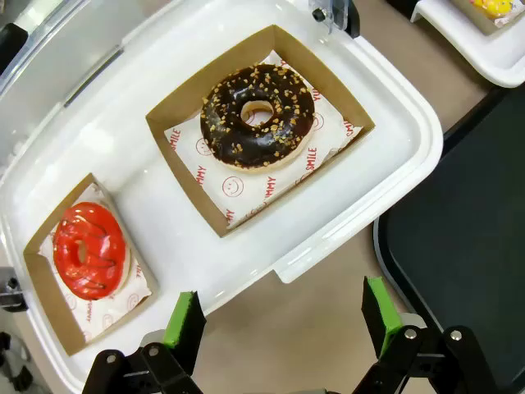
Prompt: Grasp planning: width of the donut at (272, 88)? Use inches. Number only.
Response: 3.5

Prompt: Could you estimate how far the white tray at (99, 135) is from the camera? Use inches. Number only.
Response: 11.3

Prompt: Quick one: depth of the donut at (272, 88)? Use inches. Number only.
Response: 8.7

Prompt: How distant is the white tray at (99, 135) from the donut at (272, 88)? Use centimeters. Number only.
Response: 19.8

